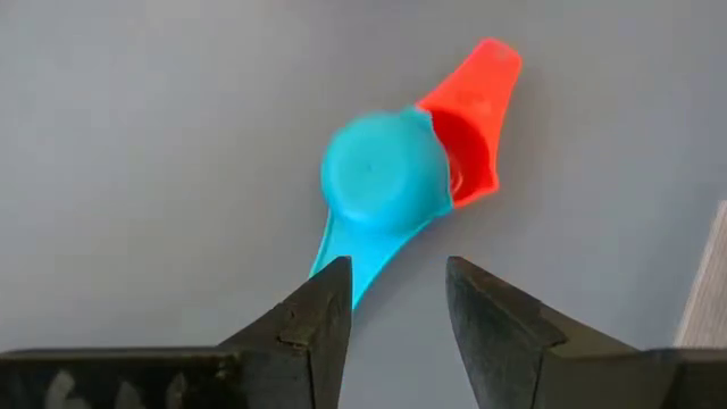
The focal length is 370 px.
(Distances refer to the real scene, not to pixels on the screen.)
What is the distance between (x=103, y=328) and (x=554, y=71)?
12.60 inches

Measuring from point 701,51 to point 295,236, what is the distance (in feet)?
1.029

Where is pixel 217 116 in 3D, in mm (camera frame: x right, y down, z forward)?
(-94, -58, 231)

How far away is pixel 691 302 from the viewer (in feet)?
0.716

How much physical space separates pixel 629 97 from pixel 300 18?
0.764 feet

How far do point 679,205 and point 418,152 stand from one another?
0.190 metres

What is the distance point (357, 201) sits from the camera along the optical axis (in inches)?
6.53

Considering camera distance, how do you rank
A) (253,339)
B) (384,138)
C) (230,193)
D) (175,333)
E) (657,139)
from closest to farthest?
(253,339) → (384,138) → (175,333) → (230,193) → (657,139)

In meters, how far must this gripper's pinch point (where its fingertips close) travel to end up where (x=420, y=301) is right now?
0.108

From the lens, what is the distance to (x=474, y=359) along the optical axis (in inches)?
3.35

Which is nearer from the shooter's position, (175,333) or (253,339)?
(253,339)

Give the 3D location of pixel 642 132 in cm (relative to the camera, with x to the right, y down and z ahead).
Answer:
(18.5, -5.1, 24.5)

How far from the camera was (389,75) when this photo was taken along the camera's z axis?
244mm

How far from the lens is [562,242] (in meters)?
0.223

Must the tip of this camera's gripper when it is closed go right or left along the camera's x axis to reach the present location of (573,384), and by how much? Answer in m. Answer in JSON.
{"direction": "right", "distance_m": 0.019}

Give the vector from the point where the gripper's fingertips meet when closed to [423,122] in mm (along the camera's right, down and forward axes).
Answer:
(18, -62, 73)

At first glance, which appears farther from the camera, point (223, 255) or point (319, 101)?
point (319, 101)

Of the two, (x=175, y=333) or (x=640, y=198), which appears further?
(x=640, y=198)

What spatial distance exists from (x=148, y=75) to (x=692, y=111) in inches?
14.39

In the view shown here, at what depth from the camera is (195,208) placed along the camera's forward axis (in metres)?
0.215

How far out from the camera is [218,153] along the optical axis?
8.84 inches

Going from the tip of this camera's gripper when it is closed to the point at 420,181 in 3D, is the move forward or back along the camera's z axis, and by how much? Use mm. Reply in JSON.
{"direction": "forward", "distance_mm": 58}

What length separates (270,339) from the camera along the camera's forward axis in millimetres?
60

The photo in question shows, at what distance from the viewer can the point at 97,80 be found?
23.3 centimetres

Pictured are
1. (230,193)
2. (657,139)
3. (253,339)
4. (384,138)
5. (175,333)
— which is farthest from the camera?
(657,139)

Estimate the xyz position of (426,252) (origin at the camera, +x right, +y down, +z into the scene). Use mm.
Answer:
(35, 26, 218)

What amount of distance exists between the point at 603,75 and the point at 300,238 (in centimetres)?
23.4
